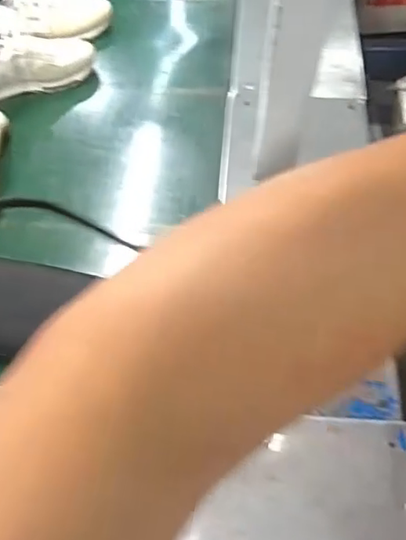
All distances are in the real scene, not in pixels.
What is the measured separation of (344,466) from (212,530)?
0.16 meters

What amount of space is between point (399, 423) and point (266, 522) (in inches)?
7.48

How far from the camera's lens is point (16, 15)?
3.406ft

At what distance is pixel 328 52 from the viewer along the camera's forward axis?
1.02m

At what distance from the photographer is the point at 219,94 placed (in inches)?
46.36

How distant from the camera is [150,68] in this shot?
2445mm

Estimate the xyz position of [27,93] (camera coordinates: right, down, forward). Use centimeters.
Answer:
(-34.9, -35.4, 109.1)

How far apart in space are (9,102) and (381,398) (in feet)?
2.81

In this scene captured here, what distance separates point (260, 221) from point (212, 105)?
1063 millimetres

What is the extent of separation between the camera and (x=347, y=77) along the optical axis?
1.03m

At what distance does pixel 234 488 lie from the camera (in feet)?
2.26

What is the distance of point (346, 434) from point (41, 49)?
826 mm

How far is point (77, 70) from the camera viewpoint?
3.539 feet

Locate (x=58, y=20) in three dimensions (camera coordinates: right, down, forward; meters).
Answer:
(-0.284, -0.492, 1.057)

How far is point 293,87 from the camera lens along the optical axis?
1040mm

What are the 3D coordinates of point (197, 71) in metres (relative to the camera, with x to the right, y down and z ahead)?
(-0.013, -0.464, 1.285)

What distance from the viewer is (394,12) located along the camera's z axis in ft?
6.69
